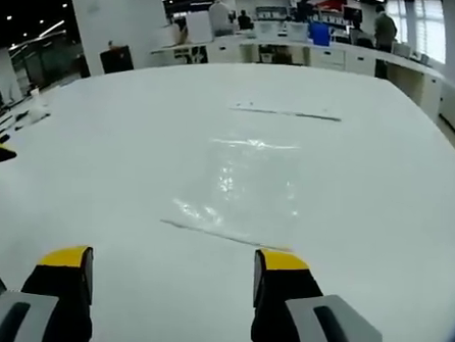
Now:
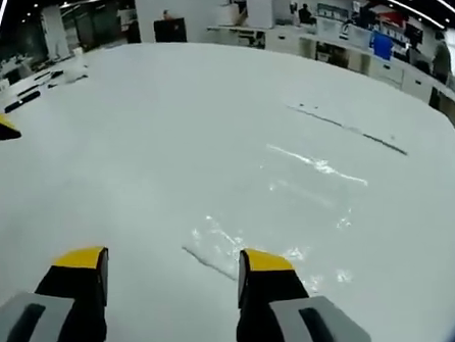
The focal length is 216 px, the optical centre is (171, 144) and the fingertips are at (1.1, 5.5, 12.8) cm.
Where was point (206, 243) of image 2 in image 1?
[181, 214]
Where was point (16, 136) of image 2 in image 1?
[12, 156]
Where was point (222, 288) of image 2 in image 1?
[202, 242]
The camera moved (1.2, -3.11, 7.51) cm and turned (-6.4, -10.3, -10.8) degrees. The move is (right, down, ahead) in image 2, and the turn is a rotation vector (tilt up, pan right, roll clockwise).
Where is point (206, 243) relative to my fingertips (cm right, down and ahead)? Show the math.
In image 1: (181, 214)
Lens distortion: too large to triangulate
Estimated depth: about 19.6 cm
Right of the camera: about 3.5 cm
Down from the camera: about 9.8 cm
Offset = (right, down, depth) - fingertips = (3.5, 9.8, 19.6) - (1.1, 5.5, 12.8) = (2.4, 4.3, 6.8) cm
Between the fingers? no
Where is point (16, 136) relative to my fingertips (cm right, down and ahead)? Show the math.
In image 1: (12, 156)
Lens distortion: significant, but it mostly cancels in the depth
Corrected for the turn = (12, 156) rotated by (6.4, 10.3, 10.8) degrees = (67, 108)
Shift in x = 67 - 16 = 51 px
Pixels from centre = 67 - 171 = -104 px
Depth = (focal length * move right - pixels from centre * move ahead) / shift = (216 * 1.2 - (-104) * 7.51) / 51 = (259.2 - (-781.04)) / 51 = 1040.24 / 51 = 20.4 cm
Right of the camera: about -17.9 cm
Down from the camera: about -1.0 cm
Offset = (right, down, depth) - fingertips = (-17.9, -1.0, 20.4) - (1.1, 5.5, 12.8) = (-19.0, -6.5, 7.6) cm
Between the fingers? no
